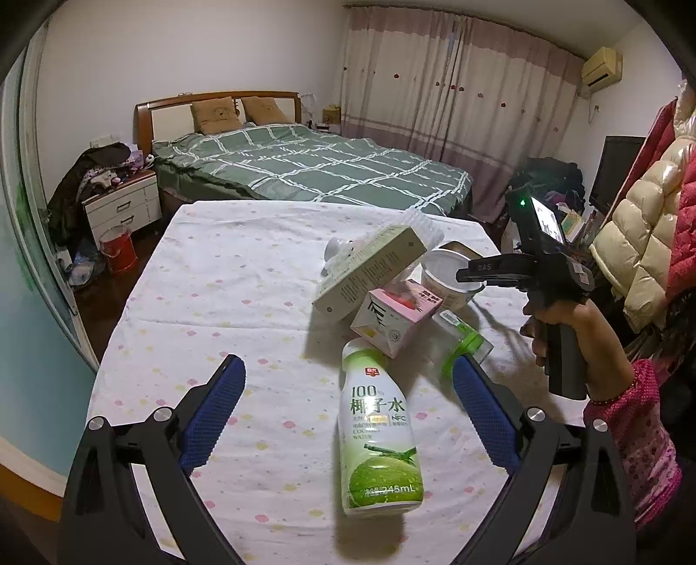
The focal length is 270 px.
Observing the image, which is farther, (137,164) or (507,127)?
(507,127)

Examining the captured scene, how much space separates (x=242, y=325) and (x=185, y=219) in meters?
0.282

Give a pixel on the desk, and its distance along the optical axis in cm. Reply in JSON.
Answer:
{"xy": [209, 304], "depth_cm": 28.4}

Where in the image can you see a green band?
[463,343]

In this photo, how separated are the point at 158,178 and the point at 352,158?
1412 millimetres

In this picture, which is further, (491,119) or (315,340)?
(491,119)

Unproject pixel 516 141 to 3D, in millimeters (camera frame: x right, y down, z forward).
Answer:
(1872, -1583, 2139)

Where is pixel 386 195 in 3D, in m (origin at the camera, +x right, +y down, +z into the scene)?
(0.185, -0.402, 1.121)

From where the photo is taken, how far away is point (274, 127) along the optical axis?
208.9 cm

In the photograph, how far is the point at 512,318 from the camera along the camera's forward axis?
34.4 cm

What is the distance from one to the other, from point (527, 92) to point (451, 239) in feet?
9.623

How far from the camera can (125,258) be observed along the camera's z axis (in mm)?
1257

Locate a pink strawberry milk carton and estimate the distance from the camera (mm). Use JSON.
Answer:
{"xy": [396, 317], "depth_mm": 210}

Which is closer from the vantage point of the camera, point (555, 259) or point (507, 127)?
point (555, 259)

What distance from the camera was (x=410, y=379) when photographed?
0.248m

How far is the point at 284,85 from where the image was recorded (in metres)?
2.306

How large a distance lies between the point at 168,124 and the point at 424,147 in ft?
8.768

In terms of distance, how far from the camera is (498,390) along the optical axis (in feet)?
0.260

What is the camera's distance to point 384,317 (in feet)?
0.707

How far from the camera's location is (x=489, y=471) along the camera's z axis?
0.564ft

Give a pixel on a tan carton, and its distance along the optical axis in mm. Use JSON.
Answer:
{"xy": [370, 270], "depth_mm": 242}

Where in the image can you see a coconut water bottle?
[379,439]
